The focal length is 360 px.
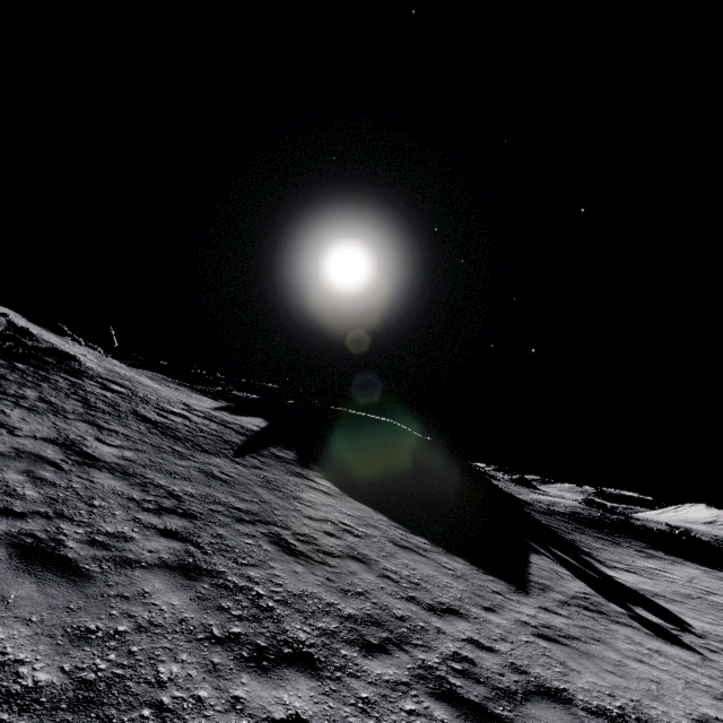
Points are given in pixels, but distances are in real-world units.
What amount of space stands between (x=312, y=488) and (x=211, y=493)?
4.73 m

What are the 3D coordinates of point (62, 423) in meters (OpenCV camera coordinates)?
(-8.70, 1.79, 10.52)

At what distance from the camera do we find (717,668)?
8.75 m

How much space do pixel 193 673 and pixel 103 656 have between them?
35.9 inches

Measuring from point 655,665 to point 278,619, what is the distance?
848 cm

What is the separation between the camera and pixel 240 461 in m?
13.4

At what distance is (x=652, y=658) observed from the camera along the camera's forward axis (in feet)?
26.8

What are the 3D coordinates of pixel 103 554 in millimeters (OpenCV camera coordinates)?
(-3774, 2816, 5285)

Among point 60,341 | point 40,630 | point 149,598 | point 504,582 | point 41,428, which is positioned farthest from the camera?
point 60,341

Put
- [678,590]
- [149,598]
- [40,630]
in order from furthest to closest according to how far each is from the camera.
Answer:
[678,590] > [149,598] > [40,630]

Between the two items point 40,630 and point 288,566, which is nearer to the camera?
point 40,630

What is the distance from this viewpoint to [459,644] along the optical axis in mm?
6203

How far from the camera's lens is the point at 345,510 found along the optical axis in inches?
476

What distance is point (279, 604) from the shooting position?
5.56m

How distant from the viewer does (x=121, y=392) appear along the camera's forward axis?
18656 mm

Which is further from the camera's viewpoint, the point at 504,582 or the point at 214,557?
the point at 504,582

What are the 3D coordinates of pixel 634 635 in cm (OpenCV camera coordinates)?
(704, 707, 933)

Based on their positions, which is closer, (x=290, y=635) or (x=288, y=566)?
(x=290, y=635)

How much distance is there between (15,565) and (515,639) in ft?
27.1

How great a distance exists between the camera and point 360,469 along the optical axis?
21.8m

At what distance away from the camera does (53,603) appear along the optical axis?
161 inches

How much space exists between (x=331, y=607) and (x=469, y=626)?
2.97 meters

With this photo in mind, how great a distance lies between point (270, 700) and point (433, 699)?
2166mm
